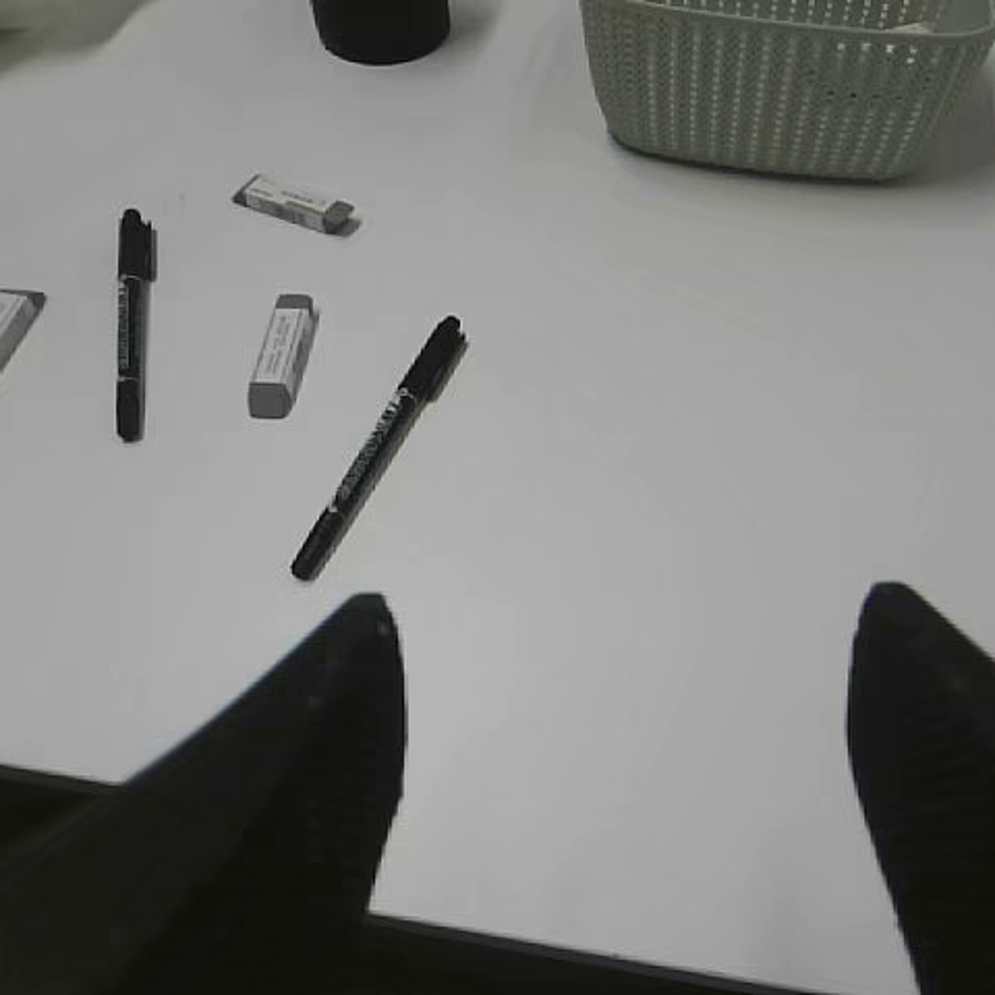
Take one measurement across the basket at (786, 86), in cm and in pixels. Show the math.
Actual size ≈ 17.7 cm
Edge pixels: (595, 91), (962, 91)
Size in pixels = 962 - 595 = 367 px
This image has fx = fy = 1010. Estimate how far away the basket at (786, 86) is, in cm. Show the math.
Depth = focal length * actual size / size in pixels = 1010 * 17.7 / 367 = 48.7 cm
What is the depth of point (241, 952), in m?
0.073
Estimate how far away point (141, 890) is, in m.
0.065
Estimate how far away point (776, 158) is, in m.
0.514
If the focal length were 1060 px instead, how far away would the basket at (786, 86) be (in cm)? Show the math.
Depth = focal length * actual size / size in pixels = 1060 * 17.7 / 367 = 51.1 cm
